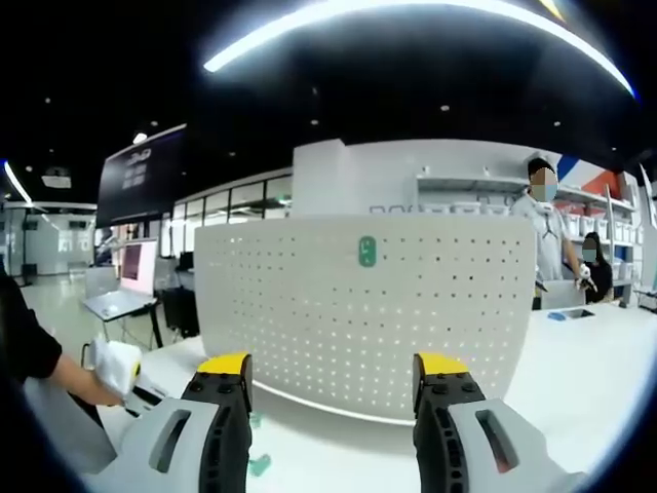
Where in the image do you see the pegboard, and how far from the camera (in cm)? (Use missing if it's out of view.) x=411, y=308, 30 centimeters
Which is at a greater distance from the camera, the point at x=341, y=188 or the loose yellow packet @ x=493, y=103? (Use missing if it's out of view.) missing
